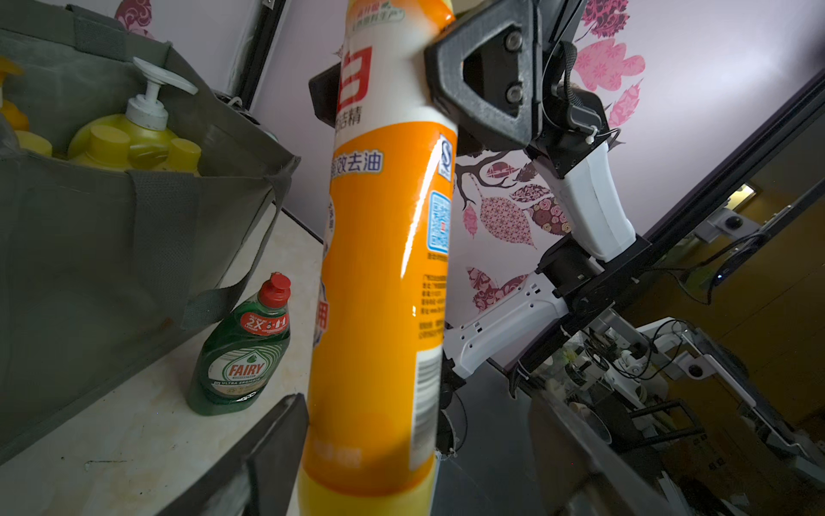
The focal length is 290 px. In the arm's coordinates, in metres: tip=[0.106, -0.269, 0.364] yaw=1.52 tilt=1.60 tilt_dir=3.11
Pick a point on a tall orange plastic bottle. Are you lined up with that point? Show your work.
Tall orange plastic bottle: pixel (384, 291)
Where the gripper would land if it went straight down: (416, 410)
Offset right in the picture ≈ -0.027 m
Offset up in the picture ≈ 0.014 m
Picture right, in the arm's axes = (cos(yaw), sin(yaw)) = (cos(1.52), sin(1.52)) = (0.051, 0.999)
Picture up, in the arm's axes = (-sin(yaw), cos(yaw)) = (-0.999, 0.051)
Move = offset right × picture right + offset up × picture up = -0.027 × (0.051, 0.999) + 0.014 × (-0.999, 0.051) = (-0.015, -0.026) m
New position = tip + move = (0.106, -0.269) + (-0.015, -0.026) = (0.091, -0.295) m
Length of the move = √((-0.015)² + (-0.026)²) = 0.030 m
Lined up (within 0.02 m)? 0.030 ≥ 0.02, so no
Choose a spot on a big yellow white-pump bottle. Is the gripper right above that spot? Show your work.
Big yellow white-pump bottle: pixel (147, 116)
Where the gripper would land if it went straight down: (416, 410)
Offset right in the picture ≈ -0.308 m
Offset up in the picture ≈ 0.300 m
Picture right, in the arm's axes = (cos(yaw), sin(yaw)) = (cos(1.52), sin(1.52)) = (0.051, 0.999)
Picture up, in the arm's axes = (-sin(yaw), cos(yaw)) = (-0.999, 0.051)
Move = offset right × picture right + offset up × picture up = -0.308 × (0.051, 0.999) + 0.300 × (-0.999, 0.051) = (-0.315, -0.292) m
New position = tip + move = (0.106, -0.269) + (-0.315, -0.292) = (-0.209, -0.561) m
Length of the move = √((-0.315)² + (-0.292)²) = 0.430 m
Lined up (within 0.02 m)? 0.430 ≥ 0.02, so no
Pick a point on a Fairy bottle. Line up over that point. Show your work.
Fairy bottle: pixel (244, 357)
Where the gripper would land if it went straight down: (416, 410)
Offset right in the picture ≈ -0.084 m
Offset up in the picture ≈ 0.184 m
Picture right, in the arm's axes = (cos(yaw), sin(yaw)) = (cos(1.52), sin(1.52)) = (0.051, 0.999)
Picture up, in the arm's axes = (-sin(yaw), cos(yaw)) = (-0.999, 0.051)
Move = offset right × picture right + offset up × picture up = -0.084 × (0.051, 0.999) + 0.184 × (-0.999, 0.051) = (-0.188, -0.075) m
New position = tip + move = (0.106, -0.269) + (-0.188, -0.075) = (-0.082, -0.344) m
Length of the move = √((-0.188)² + (-0.075)²) = 0.202 m
Lined up to begin with (within 0.02 m)? 0.202 ≥ 0.02, so no
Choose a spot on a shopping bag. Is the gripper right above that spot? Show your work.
Shopping bag: pixel (90, 250)
Where the gripper would land if it went straight down: (416, 410)
Offset right in the picture ≈ -0.197 m
Offset up in the picture ≈ 0.120 m
Picture right, in the arm's axes = (cos(yaw), sin(yaw)) = (cos(1.52), sin(1.52)) = (0.051, 0.999)
Picture up, in the arm's axes = (-sin(yaw), cos(yaw)) = (-0.999, 0.051)
Move = offset right × picture right + offset up × picture up = -0.197 × (0.051, 0.999) + 0.120 × (-0.999, 0.051) = (-0.130, -0.191) m
New position = tip + move = (0.106, -0.269) + (-0.130, -0.191) = (-0.024, -0.460) m
Length of the move = √((-0.130)² + (-0.191)²) = 0.231 m
Lined up (within 0.02 m)? 0.231 ≥ 0.02, so no
